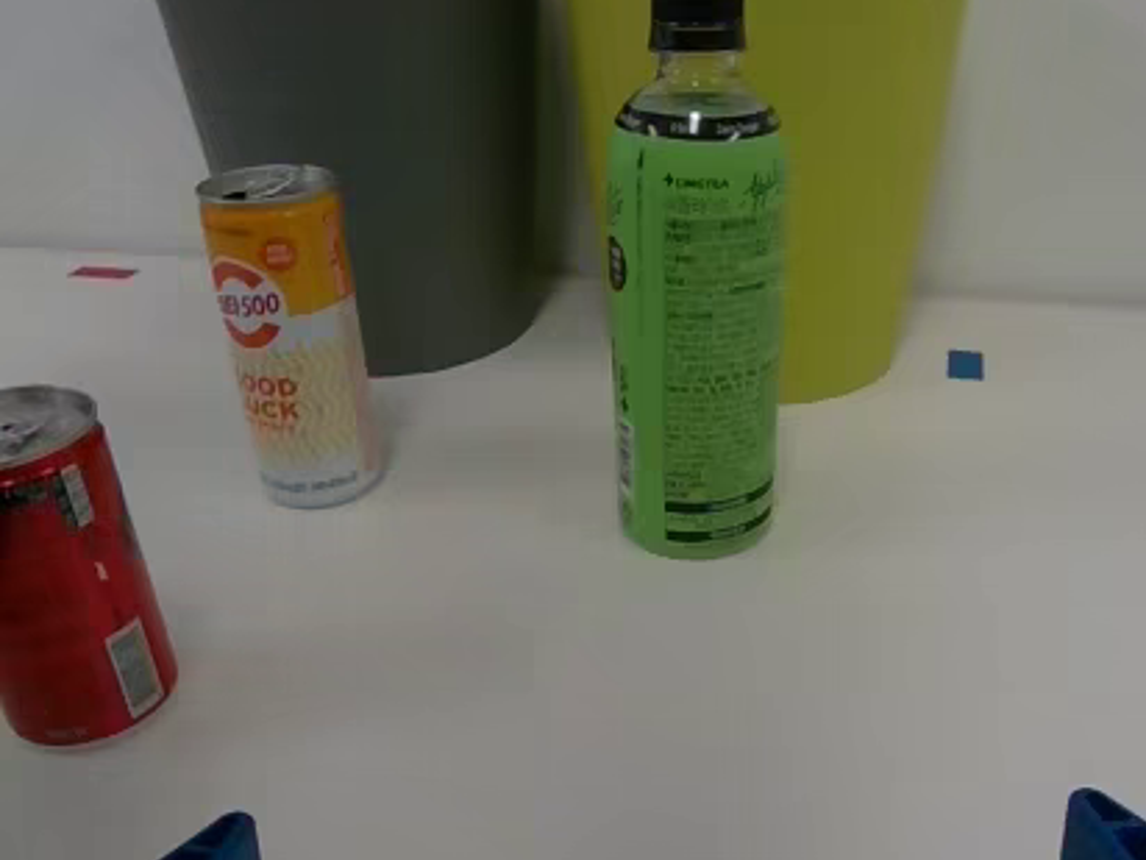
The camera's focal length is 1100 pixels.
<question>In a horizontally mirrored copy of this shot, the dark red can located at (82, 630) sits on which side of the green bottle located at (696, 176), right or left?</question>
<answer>right</answer>
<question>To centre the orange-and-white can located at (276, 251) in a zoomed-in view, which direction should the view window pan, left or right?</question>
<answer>left</answer>
